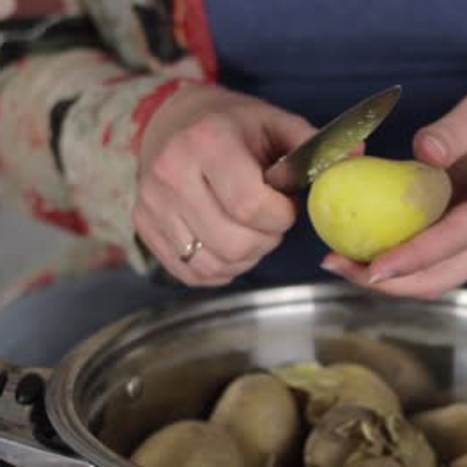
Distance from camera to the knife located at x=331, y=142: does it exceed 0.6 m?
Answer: Yes.
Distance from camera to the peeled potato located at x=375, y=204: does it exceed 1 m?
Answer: No.
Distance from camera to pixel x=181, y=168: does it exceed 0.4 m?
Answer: Yes.
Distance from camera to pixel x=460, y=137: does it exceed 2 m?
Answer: No.
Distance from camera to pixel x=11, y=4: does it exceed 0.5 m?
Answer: Yes.
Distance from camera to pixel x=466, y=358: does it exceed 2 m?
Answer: No.
